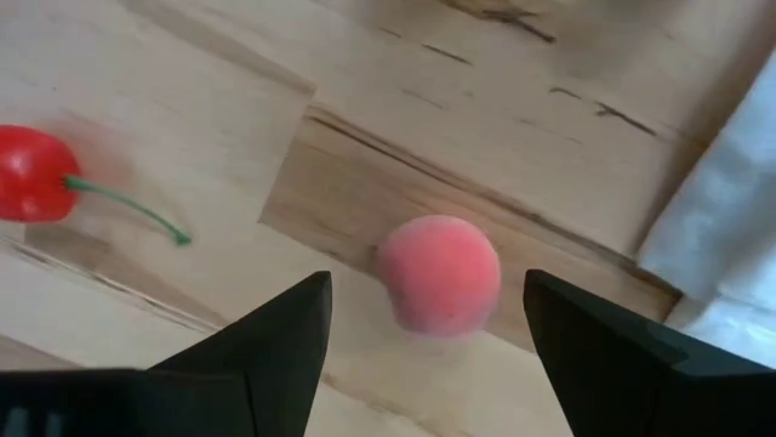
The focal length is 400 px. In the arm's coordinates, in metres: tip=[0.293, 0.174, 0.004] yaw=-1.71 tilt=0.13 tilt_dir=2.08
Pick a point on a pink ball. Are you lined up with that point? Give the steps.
Pink ball: at (438, 273)
Spot straight below the gripper: (434, 272)
Error right in the picture ≈ 0.001 m
Error up in the picture ≈ -0.001 m
Picture right, in the arm's axes = (cos(yaw), sin(yaw)) = (cos(-1.71), sin(-1.71)) = (-0.139, -0.990)
Picture up, in the arm's axes = (-sin(yaw), cos(yaw)) = (0.990, -0.139)
Move = error right × picture right + error up × picture up = 0.001 × (-0.139, -0.990) + (-0.001) × (0.990, -0.139) = (-0.001, -0.001) m
Target = tip + move = (0.293, 0.174) + (-0.001, -0.001) = (0.292, 0.173) m
Distance to move = √((-0.001)² + (-0.001)²) = 0.001 m
Lined up (within 0.02 m)? 0.001 < 0.02, so yes
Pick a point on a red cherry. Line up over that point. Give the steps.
Red cherry: at (29, 170)
Spot straight below the gripper: (434, 272)
Error right in the picture ≈ -0.100 m
Error up in the picture ≈ 0.034 m
Picture right, in the arm's axes = (cos(yaw), sin(yaw)) = (cos(-1.71), sin(-1.71)) = (-0.139, -0.990)
Picture up, in the arm's axes = (-sin(yaw), cos(yaw)) = (0.990, -0.139)
Move = error right × picture right + error up × picture up = -0.100 × (-0.139, -0.990) + 0.034 × (0.990, -0.139) = (0.048, 0.094) m
Target = tip + move = (0.293, 0.174) + (0.048, 0.094) = (0.341, 0.268) m
Distance to move = √(0.048² + 0.094²) = 0.106 m
Lined up before moving (within 0.02 m)? 0.106 ≥ 0.02, so no
